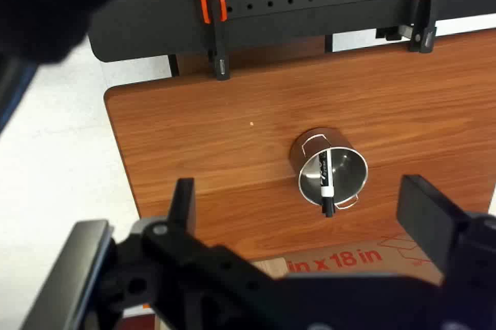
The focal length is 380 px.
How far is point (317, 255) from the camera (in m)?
0.695
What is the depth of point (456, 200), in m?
0.670
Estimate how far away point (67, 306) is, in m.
0.083
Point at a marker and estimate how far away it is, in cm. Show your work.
Position in the image: (325, 156)
Edges: (324, 151), (329, 217)
Span in pixels = sqrt((329 - 324)**2 + (217 - 151)**2) = 66 px
True span ~ 9.5 cm
Depth = focal length * true span / span in pixels = 380 * 9.5 / 66 = 54.7 cm
